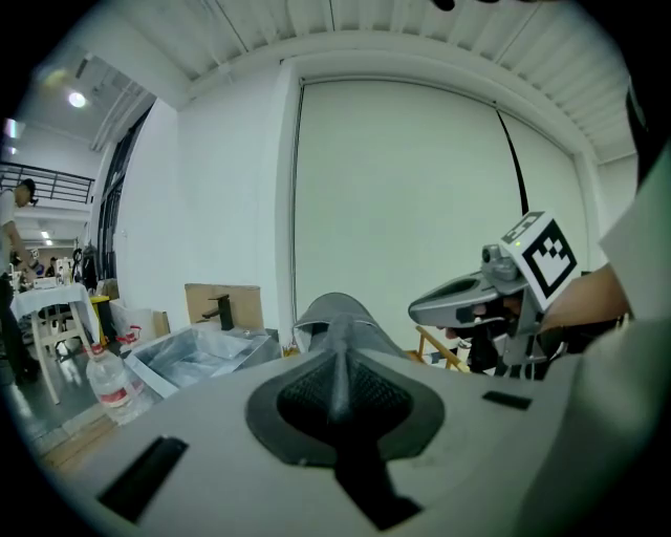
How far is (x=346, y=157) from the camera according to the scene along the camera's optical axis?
2.762 ft

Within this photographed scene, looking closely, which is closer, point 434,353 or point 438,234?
point 438,234

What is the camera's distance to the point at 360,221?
2.806 feet

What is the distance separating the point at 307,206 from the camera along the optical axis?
871 millimetres

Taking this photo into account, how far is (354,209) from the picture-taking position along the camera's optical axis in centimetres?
85.4

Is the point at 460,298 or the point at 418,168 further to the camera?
the point at 418,168

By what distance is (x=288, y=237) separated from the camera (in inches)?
33.48

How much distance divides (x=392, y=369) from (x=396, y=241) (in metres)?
0.858

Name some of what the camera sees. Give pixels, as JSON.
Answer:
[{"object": "slipper", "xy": [337, 312]}]

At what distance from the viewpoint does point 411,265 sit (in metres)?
0.848

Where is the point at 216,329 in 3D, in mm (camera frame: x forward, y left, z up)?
(645, 599, -305)

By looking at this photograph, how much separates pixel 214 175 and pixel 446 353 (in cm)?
146.0

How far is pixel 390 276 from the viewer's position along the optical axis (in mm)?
858

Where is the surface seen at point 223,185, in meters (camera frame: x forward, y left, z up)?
(0.732, 0.651, 0.480)

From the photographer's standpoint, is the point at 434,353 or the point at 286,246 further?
the point at 434,353

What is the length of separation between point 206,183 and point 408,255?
51.42 inches

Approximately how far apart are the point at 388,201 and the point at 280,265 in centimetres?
68.5

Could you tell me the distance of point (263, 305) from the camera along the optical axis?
0.733m
